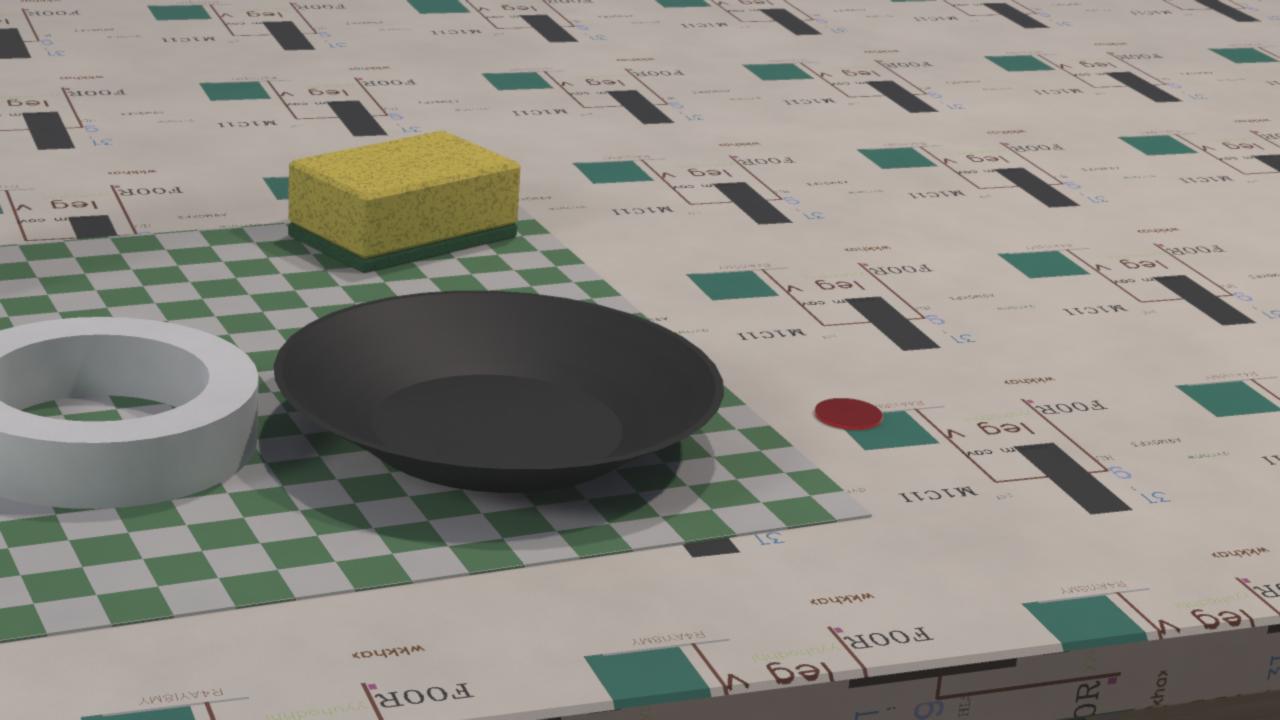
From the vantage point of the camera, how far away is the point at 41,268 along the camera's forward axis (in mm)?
1015

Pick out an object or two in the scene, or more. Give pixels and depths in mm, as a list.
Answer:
- sponge (403, 200): 1036 mm

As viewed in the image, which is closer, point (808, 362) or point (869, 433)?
point (869, 433)

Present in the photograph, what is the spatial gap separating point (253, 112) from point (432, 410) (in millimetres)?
377

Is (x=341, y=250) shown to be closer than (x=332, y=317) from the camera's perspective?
No

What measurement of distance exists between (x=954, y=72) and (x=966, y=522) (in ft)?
1.899

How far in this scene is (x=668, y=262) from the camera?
1.077m

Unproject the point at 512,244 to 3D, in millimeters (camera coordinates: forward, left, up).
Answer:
(1081, 56, 50)

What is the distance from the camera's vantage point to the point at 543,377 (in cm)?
93.6

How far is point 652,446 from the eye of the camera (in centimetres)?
84.7

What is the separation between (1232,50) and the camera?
148.0cm

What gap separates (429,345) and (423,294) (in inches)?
0.94

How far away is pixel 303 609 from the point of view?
0.769 metres

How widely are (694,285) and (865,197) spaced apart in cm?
15.7

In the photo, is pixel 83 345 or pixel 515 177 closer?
pixel 83 345

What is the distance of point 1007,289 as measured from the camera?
3.530 ft

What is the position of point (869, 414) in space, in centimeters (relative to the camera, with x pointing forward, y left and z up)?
(93.5, -8.7, -2.1)

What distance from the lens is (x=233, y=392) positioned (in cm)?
85.5
